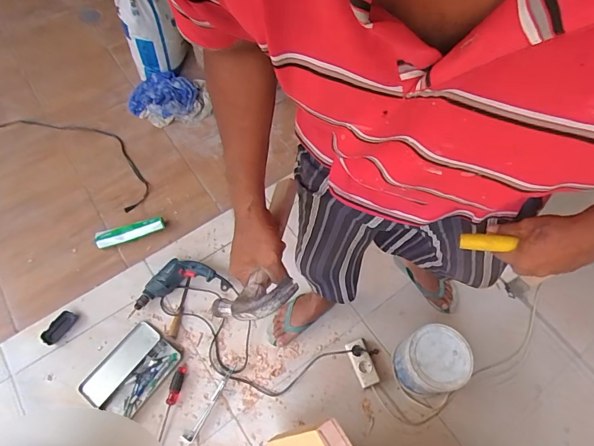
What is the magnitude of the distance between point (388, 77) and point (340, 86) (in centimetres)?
5.0

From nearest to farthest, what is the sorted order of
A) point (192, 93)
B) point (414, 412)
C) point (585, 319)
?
point (414, 412) < point (585, 319) < point (192, 93)

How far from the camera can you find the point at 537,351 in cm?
124.0

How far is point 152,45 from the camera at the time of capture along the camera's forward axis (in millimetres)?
1647

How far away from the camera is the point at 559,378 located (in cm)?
120.9

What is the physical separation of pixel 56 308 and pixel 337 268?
1047 mm

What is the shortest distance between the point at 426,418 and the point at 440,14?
47.31 inches

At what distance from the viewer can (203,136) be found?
1665mm

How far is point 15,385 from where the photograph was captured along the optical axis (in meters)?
1.18

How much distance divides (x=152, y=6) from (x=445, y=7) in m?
1.65

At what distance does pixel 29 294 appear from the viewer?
136.3 centimetres

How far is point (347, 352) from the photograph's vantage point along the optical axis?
1.20 m

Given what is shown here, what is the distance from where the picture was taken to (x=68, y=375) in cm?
118.8

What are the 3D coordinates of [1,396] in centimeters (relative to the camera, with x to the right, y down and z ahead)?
(-91.0, 53.4, 117.0)

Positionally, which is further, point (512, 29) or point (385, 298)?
point (385, 298)

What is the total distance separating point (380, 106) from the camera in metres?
0.30

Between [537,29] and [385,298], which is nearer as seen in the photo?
[537,29]

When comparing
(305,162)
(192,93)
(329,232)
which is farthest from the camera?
(192,93)

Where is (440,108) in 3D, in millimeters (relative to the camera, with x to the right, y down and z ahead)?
(106, -85, 281)

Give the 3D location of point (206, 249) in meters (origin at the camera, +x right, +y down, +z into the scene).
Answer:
(-0.326, 0.097, 1.377)

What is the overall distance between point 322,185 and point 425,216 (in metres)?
0.18

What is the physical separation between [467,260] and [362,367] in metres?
0.57
